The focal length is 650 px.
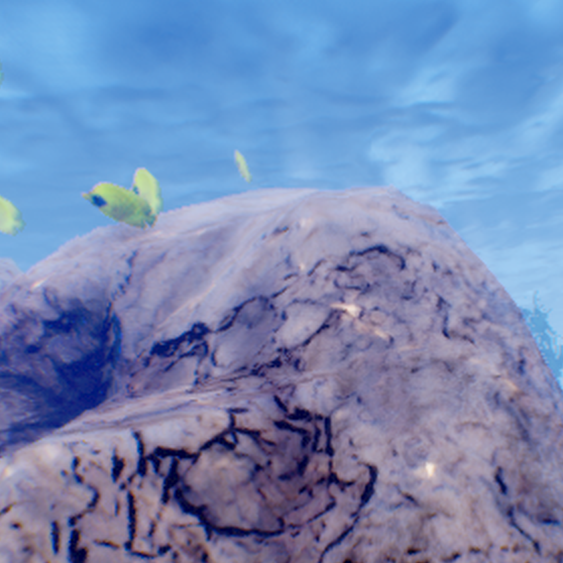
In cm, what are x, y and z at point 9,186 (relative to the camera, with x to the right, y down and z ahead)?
(-747, -251, 1991)

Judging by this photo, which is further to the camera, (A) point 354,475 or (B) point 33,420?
(B) point 33,420

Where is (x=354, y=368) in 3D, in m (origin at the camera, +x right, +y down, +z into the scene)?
(0.41, 0.49, 3.49)

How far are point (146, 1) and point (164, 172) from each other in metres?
6.97

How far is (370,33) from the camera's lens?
14223mm

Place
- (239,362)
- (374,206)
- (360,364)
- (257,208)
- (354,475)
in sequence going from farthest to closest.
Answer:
(257,208)
(374,206)
(239,362)
(360,364)
(354,475)

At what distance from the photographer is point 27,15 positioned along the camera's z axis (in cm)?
1335

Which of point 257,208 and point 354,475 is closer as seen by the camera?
point 354,475

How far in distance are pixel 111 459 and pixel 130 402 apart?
1234 millimetres

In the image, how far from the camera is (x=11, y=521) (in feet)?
9.01

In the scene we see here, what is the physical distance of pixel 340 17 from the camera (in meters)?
13.7

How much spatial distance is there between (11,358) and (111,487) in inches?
121

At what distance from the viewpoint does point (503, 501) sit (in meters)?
2.69

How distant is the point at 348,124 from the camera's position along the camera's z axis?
17726 mm

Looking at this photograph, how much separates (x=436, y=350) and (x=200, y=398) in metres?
1.35

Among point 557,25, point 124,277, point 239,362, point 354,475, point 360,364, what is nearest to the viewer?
point 354,475

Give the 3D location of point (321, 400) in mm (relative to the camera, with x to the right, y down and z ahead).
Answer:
(226, 634, 3335)

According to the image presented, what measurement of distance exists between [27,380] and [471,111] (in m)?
14.9

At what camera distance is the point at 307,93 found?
16263mm

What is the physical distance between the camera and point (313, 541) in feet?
9.01

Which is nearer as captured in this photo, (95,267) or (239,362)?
(239,362)

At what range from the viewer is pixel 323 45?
14.5m

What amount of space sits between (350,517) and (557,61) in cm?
1564
